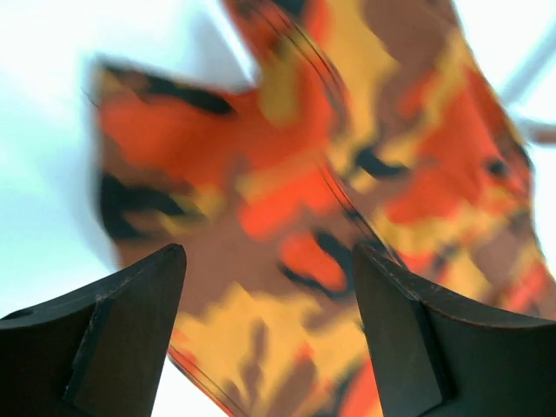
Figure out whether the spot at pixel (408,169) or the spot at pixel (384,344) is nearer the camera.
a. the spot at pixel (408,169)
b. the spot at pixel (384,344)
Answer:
b.
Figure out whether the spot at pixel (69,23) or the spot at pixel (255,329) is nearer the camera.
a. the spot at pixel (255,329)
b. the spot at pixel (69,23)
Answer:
b.
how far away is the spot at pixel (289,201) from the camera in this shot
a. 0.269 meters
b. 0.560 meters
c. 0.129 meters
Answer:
a.
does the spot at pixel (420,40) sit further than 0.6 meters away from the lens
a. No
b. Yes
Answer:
a.
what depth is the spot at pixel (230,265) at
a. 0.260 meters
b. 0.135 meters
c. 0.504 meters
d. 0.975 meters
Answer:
a.
